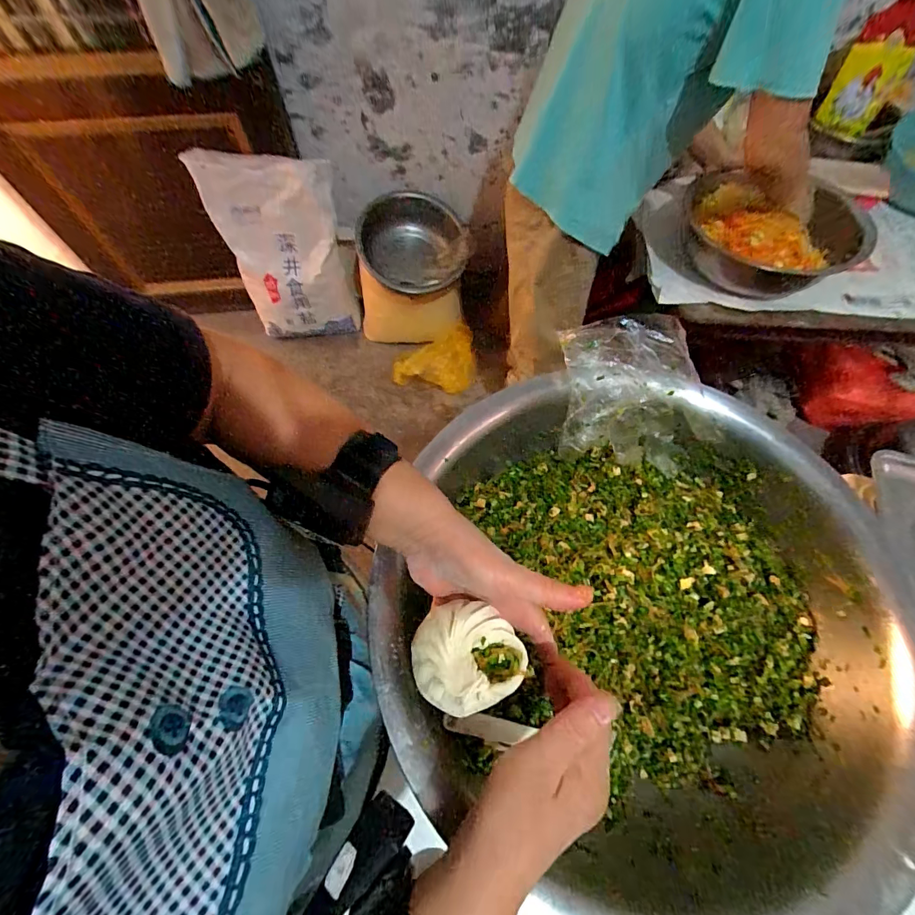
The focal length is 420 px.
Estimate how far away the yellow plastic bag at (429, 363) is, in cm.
141.6
